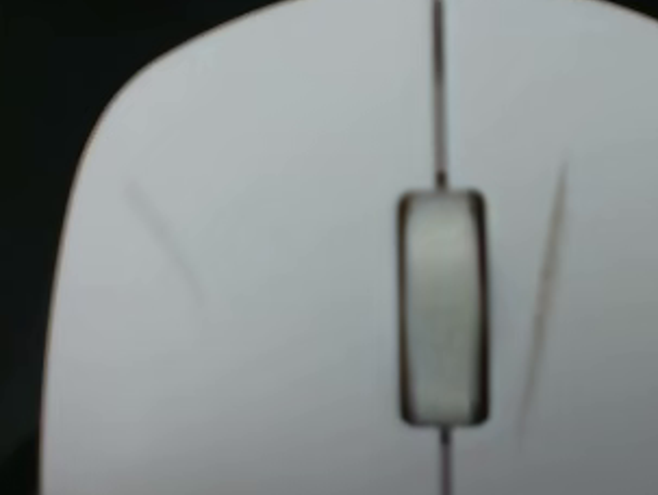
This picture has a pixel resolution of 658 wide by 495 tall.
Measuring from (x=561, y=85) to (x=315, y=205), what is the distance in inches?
0.80

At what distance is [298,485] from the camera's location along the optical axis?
0.314ft

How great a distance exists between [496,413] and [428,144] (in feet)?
0.066

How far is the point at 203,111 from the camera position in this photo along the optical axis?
97 mm

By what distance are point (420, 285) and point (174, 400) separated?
19 mm

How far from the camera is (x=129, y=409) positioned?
97mm

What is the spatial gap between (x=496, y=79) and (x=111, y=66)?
9.6cm

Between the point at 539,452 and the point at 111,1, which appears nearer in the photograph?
the point at 539,452

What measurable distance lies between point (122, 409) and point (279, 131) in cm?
2.3

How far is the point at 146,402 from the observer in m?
0.097

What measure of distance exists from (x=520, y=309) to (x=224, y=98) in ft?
0.087

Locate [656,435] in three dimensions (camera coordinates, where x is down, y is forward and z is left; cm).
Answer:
(1.3, 9.5, -2.4)

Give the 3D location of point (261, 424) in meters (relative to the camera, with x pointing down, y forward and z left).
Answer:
(0.013, 0.096, 0.005)

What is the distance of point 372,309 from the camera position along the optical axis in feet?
0.313

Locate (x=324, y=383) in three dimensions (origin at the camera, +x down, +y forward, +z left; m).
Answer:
(0.010, 0.096, 0.000)

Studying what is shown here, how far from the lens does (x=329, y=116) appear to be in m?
0.097

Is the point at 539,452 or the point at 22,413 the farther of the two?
the point at 22,413

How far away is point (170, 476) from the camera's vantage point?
9.7cm

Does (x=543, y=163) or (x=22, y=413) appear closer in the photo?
(x=543, y=163)

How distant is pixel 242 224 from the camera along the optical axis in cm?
9.6

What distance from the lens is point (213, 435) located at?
96 millimetres
